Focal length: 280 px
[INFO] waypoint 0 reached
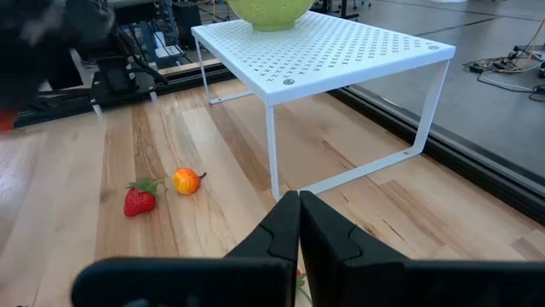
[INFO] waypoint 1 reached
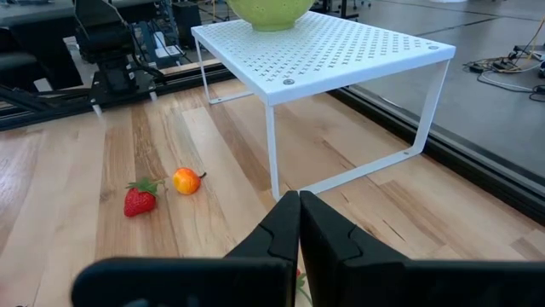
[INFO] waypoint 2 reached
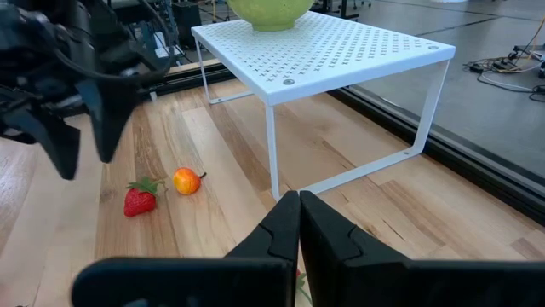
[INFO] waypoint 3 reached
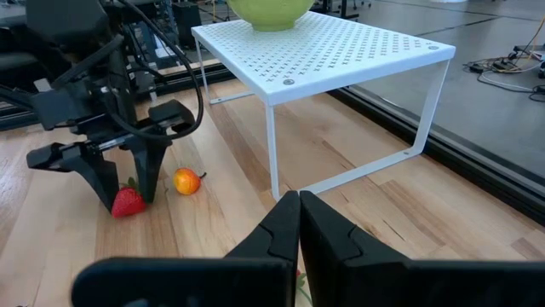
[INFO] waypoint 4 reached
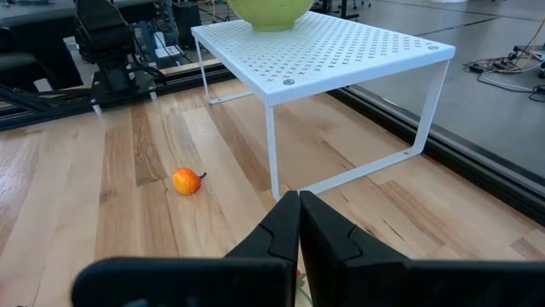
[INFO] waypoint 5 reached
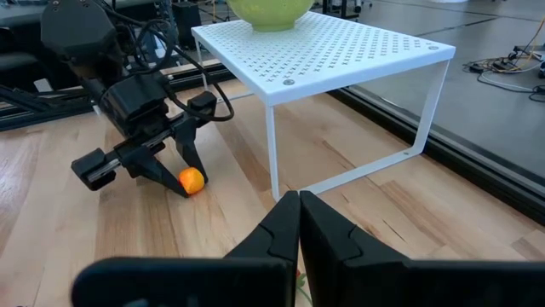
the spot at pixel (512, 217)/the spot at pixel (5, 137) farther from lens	the spot at pixel (5, 137)
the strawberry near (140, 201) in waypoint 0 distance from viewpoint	302 mm
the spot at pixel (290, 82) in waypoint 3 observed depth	240 mm
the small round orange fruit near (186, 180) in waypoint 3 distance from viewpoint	325 mm
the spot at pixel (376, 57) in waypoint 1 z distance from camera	281 mm
